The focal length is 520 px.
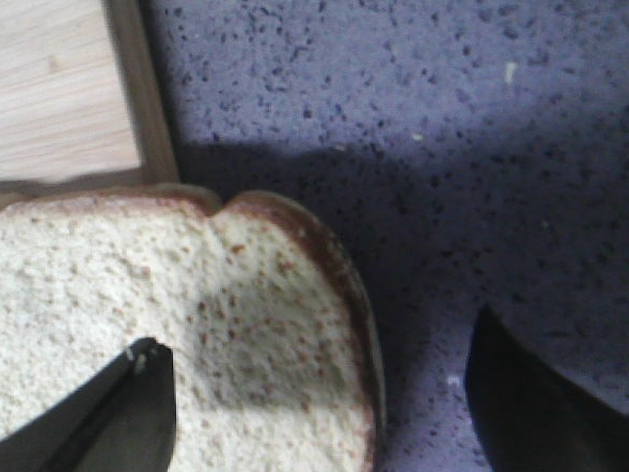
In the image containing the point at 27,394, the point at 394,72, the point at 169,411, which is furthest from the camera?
the point at 27,394

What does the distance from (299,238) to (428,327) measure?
0.167 ft

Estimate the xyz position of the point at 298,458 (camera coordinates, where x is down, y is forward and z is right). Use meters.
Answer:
(0.056, 0.134, -0.004)

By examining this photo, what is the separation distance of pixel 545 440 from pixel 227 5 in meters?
0.130

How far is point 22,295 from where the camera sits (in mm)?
154

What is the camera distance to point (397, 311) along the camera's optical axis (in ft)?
0.492

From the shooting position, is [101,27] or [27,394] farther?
[27,394]

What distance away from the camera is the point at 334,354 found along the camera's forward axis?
12.4 cm

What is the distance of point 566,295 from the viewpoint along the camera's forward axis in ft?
0.435

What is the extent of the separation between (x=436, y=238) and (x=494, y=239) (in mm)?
15

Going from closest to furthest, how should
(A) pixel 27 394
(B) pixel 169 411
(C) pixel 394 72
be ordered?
(B) pixel 169 411
(C) pixel 394 72
(A) pixel 27 394

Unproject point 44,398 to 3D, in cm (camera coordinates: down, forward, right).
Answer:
(5.0, 16.1, -8.2)

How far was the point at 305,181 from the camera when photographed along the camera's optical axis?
15.1cm

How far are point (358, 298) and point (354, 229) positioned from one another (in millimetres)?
29

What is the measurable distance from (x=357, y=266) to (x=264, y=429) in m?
0.050

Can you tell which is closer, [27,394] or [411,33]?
[411,33]

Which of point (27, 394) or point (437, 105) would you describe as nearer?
point (437, 105)

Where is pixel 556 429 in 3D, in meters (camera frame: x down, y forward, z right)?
(0.028, 0.078, 0.035)

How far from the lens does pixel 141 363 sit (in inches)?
3.90

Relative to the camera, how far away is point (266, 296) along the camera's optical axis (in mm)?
126

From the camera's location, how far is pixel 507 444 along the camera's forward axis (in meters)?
0.096

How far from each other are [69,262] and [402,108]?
9.8 centimetres

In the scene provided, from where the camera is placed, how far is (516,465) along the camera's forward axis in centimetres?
9.3
